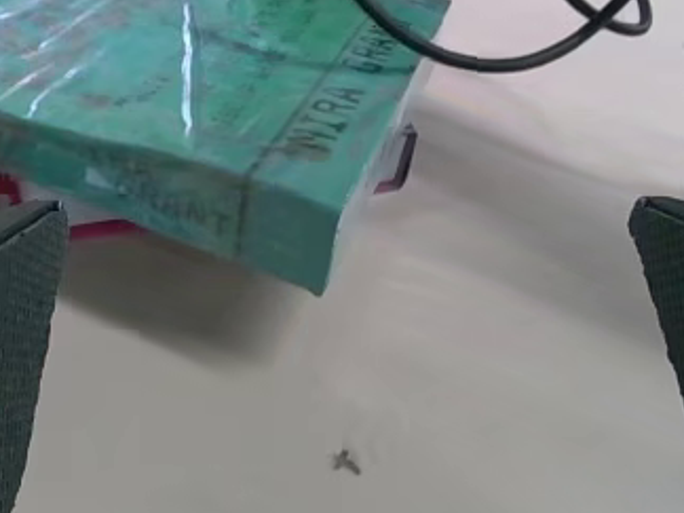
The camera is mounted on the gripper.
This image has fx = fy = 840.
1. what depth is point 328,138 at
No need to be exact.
25 centimetres.
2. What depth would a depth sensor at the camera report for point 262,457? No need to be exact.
22 centimetres.
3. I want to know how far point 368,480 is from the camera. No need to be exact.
22 centimetres.
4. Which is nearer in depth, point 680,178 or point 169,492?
Point 169,492.
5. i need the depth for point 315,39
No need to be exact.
30 centimetres.
